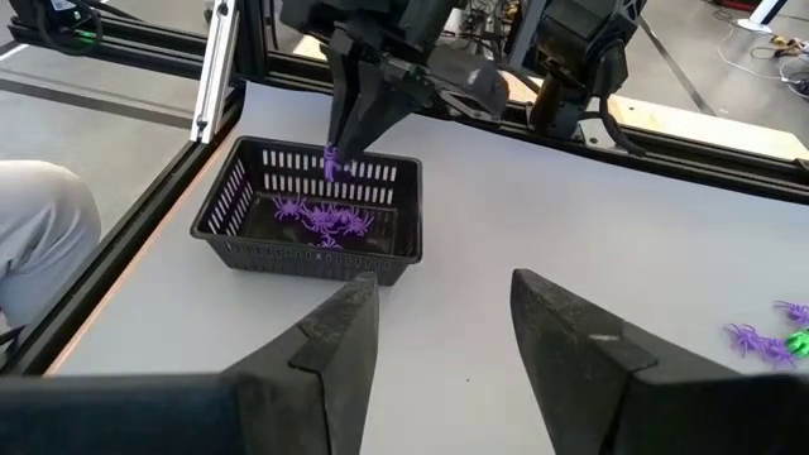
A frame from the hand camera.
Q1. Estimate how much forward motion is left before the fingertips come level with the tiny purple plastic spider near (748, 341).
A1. 17.2 centimetres

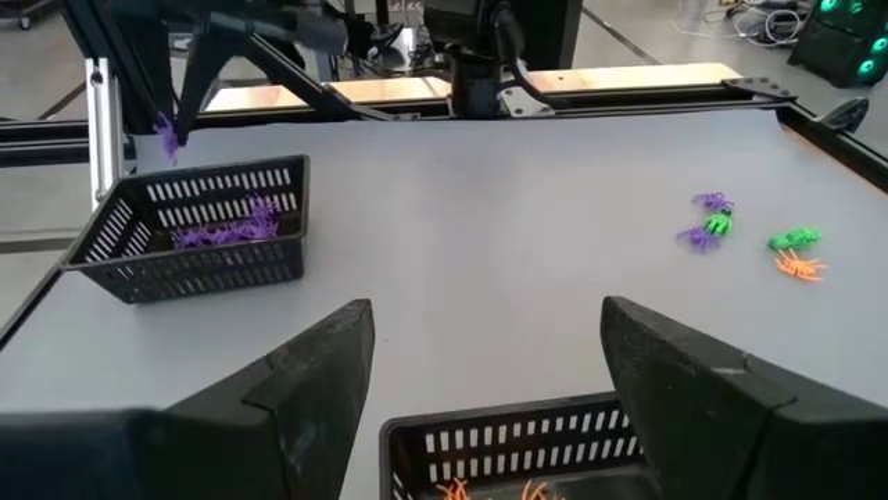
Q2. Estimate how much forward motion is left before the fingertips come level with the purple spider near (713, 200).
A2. 29.6 centimetres

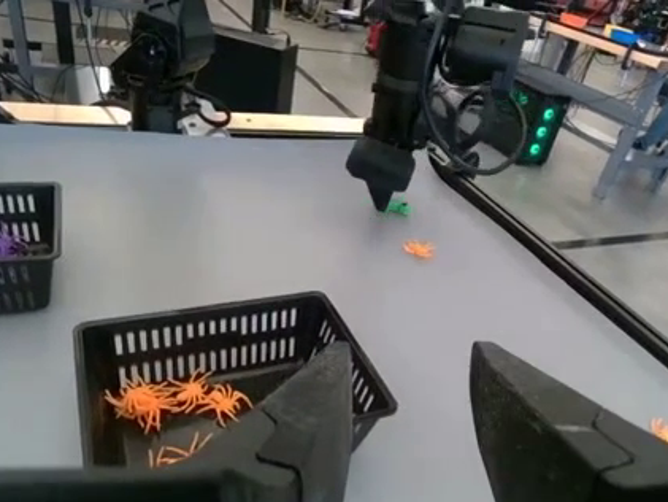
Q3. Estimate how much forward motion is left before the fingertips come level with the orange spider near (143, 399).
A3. 16.2 centimetres

